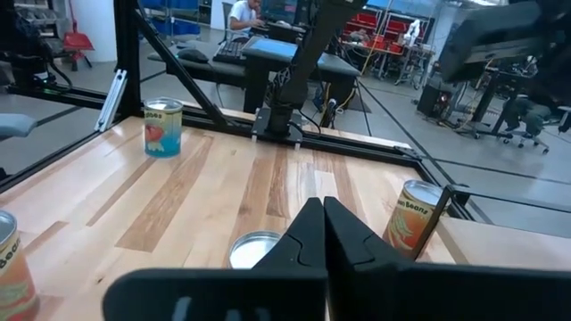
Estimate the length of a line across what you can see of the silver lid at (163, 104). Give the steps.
Physical size: about 6.7 cm
Endpoints: (145, 101), (181, 107)
Apparent size = sqrt((181 - 145)^2 + (107 - 101)^2) = 36 px
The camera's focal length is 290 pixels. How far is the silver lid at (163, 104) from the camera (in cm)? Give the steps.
Depth = focal length * physical size / apparent size = 290 * 6.7 / 36 = 54.0 cm
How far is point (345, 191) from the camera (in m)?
0.583
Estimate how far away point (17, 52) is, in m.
0.646
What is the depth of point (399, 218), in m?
0.433
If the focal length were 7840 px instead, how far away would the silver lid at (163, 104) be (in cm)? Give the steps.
Depth = focal length * physical size / apparent size = 7840 * 6.7 / 36 = 1459.1 cm
